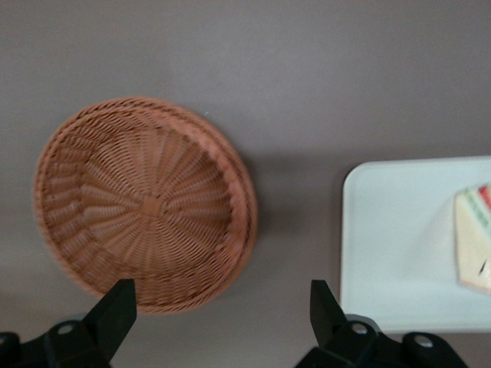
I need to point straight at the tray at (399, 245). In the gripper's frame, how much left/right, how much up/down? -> 23.5 cm to the right, 7.6 cm down.
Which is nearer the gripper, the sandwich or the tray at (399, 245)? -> closer: the tray
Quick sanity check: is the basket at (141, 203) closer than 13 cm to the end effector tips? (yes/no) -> No.
